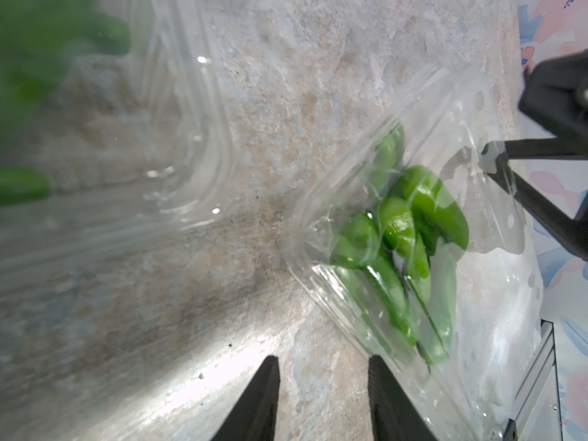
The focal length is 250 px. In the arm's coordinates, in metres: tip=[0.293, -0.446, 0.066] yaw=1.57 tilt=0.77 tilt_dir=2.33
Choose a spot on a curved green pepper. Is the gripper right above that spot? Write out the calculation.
Curved green pepper: at (414, 192)
Where the gripper would land: (274, 327)
Offset right in the image ~ 0.072 m
Offset up in the image ~ 0.070 m
Image right, in the arm's axes = (cos(yaw), sin(yaw)) = (cos(1.57), sin(1.57)) = (0.001, 1.000)
Image up, in the arm's axes = (-sin(yaw), cos(yaw)) = (-1.000, 0.001)
Move = offset right * image right + offset up * image up = 0.072 * (0.001, 1.000) + 0.070 * (-1.000, 0.001) = (-0.070, 0.072) m
New position = tip + move = (0.293, -0.446) + (-0.070, 0.072) = (0.223, -0.374) m
Length of the move = sqrt((-0.070)**2 + 0.072**2) = 0.100 m
Lined up (within 0.02 m)? 0.100 >= 0.02, so no
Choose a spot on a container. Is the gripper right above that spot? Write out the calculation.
Container: at (125, 138)
Where the gripper would land: (274, 327)
Offset right in the image ~ -0.064 m
Offset up in the image ~ 0.081 m
Image right, in the arm's axes = (cos(yaw), sin(yaw)) = (cos(1.57), sin(1.57)) = (0.001, 1.000)
Image up, in the arm's axes = (-sin(yaw), cos(yaw)) = (-1.000, 0.001)
Move = offset right * image right + offset up * image up = -0.064 * (0.001, 1.000) + 0.081 * (-1.000, 0.001) = (-0.081, -0.064) m
New position = tip + move = (0.293, -0.446) + (-0.081, -0.064) = (0.212, -0.510) m
Length of the move = sqrt((-0.081)**2 + (-0.064)**2) = 0.103 m
Lined up (within 0.02 m)? 0.103 >= 0.02, so no
